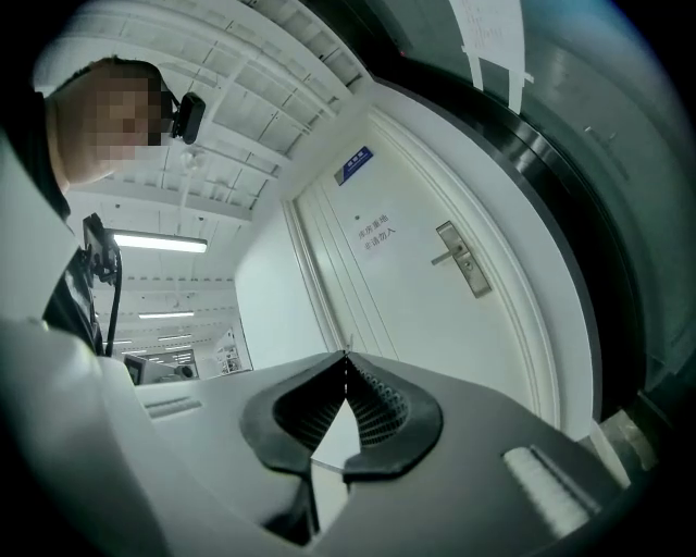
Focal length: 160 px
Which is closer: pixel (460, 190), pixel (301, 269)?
pixel (460, 190)

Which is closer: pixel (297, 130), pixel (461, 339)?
pixel (461, 339)

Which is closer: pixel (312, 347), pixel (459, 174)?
pixel (459, 174)

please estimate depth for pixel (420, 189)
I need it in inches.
27.9

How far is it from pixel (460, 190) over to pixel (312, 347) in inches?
47.6

